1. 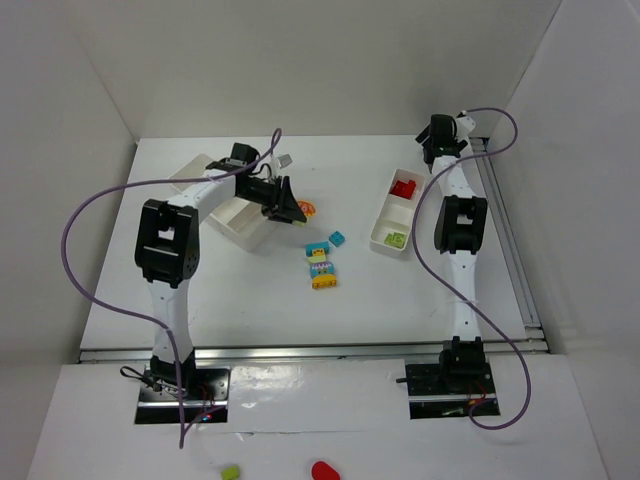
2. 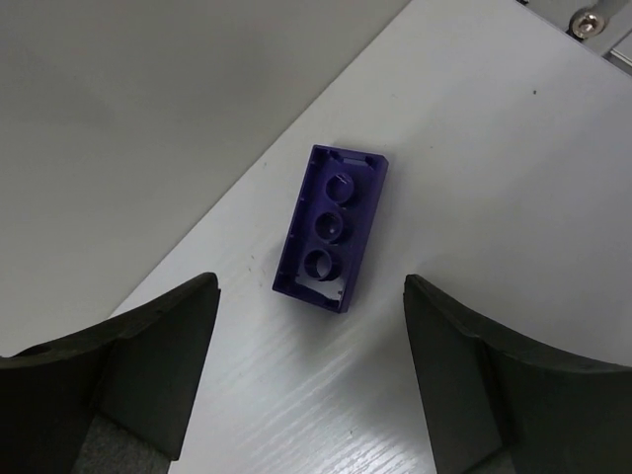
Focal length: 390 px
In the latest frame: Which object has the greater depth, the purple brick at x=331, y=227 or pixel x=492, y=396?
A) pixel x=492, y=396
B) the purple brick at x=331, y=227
B)

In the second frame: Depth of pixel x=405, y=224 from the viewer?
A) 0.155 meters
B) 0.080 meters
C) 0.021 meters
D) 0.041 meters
A)

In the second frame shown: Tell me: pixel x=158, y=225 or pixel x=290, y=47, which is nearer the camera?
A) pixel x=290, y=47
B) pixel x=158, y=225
A)

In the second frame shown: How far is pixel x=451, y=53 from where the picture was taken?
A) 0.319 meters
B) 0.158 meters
B)

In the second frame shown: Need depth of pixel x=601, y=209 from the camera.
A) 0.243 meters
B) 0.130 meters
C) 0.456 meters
B)

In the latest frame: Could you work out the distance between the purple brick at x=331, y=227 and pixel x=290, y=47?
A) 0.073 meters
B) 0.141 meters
A)

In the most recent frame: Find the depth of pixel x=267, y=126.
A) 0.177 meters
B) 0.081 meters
A)

